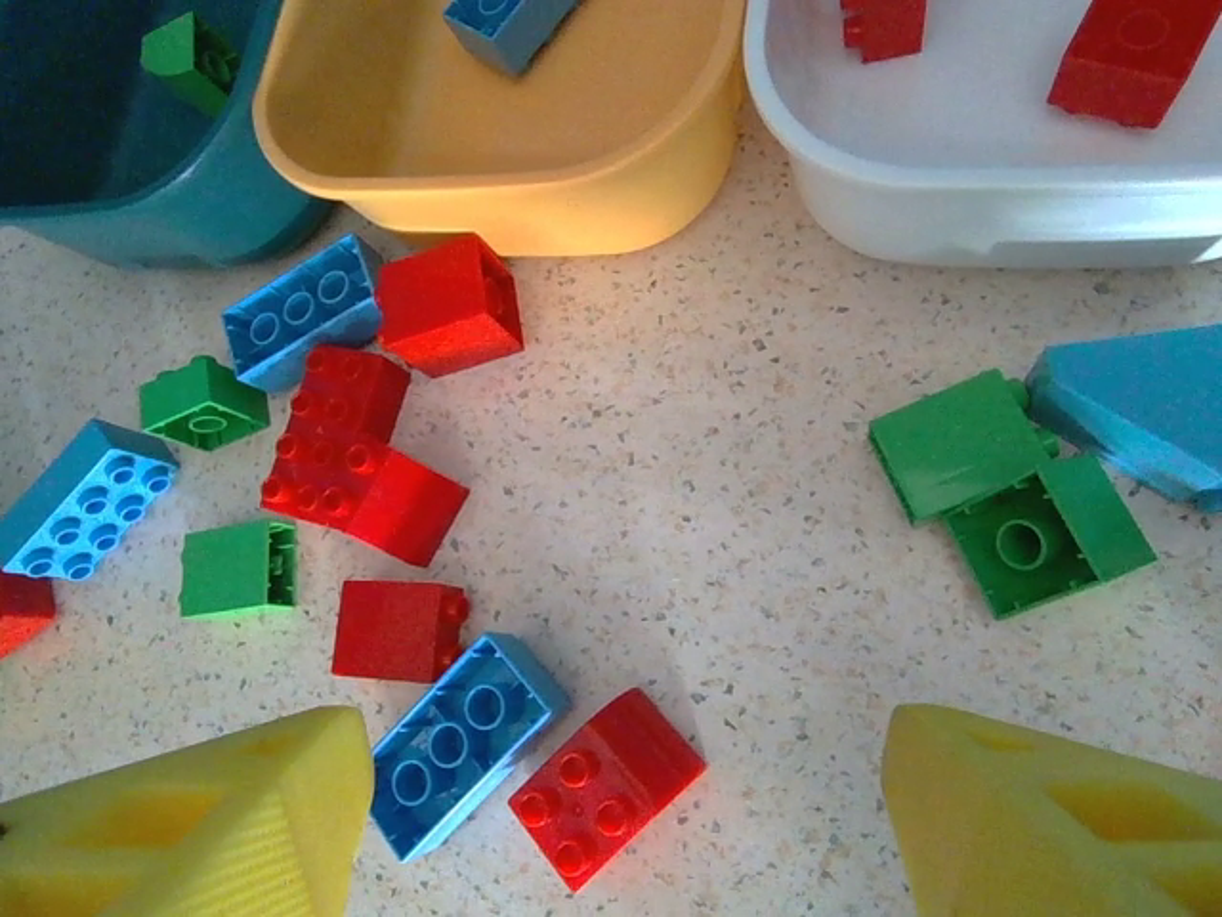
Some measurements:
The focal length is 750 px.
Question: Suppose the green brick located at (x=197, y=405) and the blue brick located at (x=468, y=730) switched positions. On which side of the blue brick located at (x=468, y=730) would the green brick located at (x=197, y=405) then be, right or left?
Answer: Right

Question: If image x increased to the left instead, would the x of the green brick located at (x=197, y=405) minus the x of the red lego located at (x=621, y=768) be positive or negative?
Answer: Positive

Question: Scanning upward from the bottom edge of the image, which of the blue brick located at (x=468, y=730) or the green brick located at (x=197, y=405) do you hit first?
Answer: The blue brick

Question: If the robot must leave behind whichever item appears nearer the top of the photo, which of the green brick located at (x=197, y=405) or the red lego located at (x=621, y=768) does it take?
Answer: The red lego

